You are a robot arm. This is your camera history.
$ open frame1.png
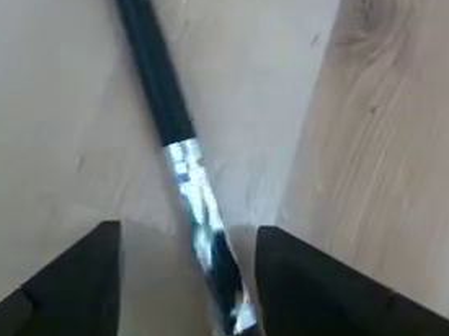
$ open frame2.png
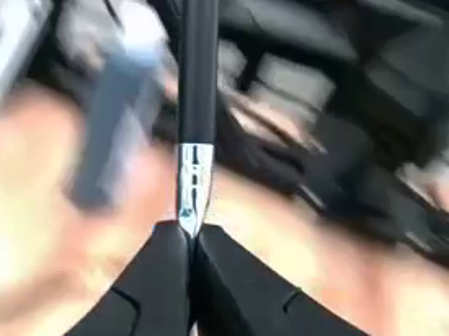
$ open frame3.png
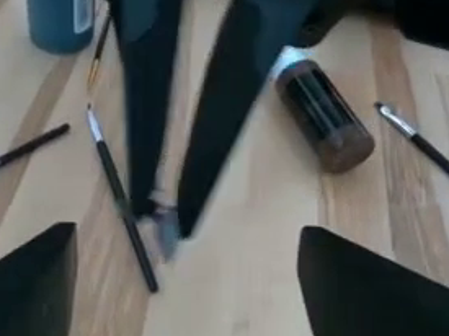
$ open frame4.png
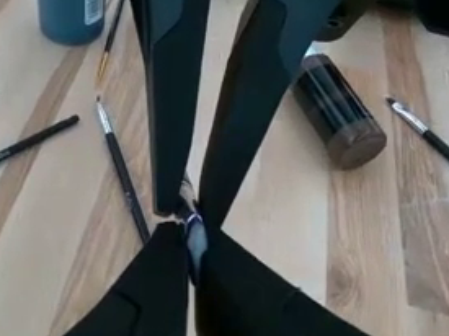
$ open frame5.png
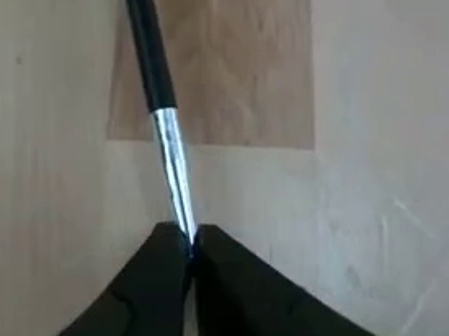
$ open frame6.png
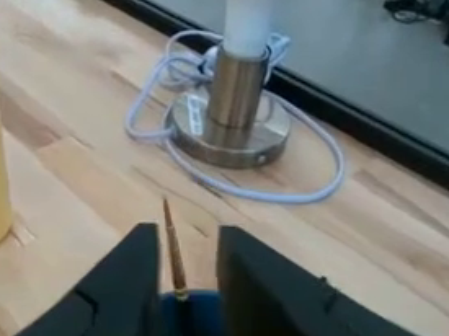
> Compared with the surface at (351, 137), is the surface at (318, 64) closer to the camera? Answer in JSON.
{"estimate": false}
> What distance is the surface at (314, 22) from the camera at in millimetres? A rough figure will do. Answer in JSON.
{"estimate_mm": 2745}
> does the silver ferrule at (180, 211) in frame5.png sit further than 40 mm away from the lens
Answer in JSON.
{"estimate": true}
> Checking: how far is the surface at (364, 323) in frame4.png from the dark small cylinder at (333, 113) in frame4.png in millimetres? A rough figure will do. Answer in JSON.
{"estimate_mm": 126}
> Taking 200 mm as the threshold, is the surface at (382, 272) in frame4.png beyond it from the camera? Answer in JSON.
{"estimate": true}
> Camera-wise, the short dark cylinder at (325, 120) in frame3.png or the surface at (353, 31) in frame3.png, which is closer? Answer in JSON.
{"estimate": "short dark cylinder at (325, 120) in frame3.png"}
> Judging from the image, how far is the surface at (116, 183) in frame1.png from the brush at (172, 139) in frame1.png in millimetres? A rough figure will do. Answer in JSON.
{"estimate_mm": 15}
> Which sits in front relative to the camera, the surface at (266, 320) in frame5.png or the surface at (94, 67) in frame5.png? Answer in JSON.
{"estimate": "surface at (266, 320) in frame5.png"}
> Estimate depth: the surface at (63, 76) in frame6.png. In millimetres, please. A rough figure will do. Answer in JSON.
{"estimate_mm": 486}
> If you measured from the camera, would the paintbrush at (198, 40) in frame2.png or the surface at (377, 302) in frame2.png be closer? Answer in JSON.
{"estimate": "paintbrush at (198, 40) in frame2.png"}
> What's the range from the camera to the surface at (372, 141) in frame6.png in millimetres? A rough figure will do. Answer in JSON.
{"estimate_mm": 472}
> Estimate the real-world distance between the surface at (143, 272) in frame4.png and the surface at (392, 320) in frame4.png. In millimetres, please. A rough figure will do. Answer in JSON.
{"estimate_mm": 243}
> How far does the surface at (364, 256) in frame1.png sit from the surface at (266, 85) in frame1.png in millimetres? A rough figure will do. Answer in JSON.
{"estimate_mm": 43}
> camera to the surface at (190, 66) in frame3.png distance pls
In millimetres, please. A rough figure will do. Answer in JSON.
{"estimate_mm": 399}
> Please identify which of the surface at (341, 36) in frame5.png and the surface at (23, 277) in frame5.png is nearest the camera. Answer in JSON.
{"estimate": "surface at (23, 277) in frame5.png"}
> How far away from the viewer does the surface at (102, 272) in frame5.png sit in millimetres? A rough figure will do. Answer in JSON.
{"estimate_mm": 107}
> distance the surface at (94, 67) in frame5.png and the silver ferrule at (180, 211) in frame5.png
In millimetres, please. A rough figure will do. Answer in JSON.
{"estimate_mm": 38}
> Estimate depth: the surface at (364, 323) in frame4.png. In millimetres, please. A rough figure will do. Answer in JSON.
{"estimate_mm": 289}
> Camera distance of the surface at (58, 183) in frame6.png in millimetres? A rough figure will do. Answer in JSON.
{"estimate_mm": 374}
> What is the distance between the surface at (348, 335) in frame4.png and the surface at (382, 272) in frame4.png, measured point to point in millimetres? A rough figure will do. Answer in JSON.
{"estimate_mm": 257}
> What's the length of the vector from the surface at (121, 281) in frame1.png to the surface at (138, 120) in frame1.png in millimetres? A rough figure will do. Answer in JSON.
{"estimate_mm": 34}
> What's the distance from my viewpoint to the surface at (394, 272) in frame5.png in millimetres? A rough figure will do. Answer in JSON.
{"estimate_mm": 117}
